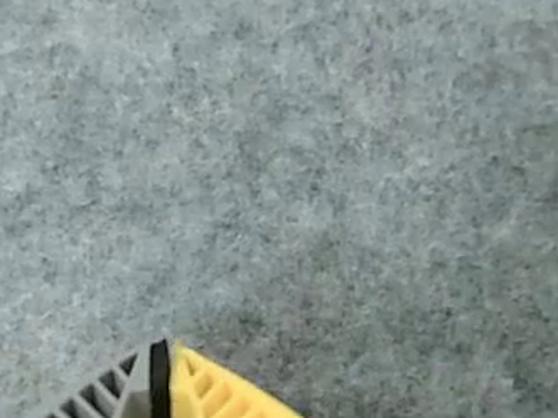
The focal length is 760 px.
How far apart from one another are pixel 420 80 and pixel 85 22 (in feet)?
0.20

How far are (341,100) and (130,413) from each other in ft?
0.21

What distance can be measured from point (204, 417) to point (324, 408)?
30mm

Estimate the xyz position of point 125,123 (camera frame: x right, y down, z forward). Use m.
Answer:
(-0.028, -0.016, 0.138)

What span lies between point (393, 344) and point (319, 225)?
24 millimetres

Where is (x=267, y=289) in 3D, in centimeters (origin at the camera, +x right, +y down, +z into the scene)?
(-0.2, 1.4, 13.5)

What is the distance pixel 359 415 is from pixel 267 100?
57 mm

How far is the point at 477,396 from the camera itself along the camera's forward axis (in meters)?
0.13

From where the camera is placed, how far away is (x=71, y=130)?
0.14 m

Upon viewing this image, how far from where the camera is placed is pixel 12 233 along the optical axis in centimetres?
13.6

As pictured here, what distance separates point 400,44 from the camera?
0.14 meters

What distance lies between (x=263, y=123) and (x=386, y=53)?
25 millimetres

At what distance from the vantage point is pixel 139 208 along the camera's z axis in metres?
0.14

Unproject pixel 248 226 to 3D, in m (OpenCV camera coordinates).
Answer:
(-0.005, 0.003, 0.136)

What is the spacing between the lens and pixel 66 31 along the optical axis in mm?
141

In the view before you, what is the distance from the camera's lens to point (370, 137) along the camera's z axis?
137 mm

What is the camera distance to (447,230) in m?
0.14

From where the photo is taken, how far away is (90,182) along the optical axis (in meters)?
0.14
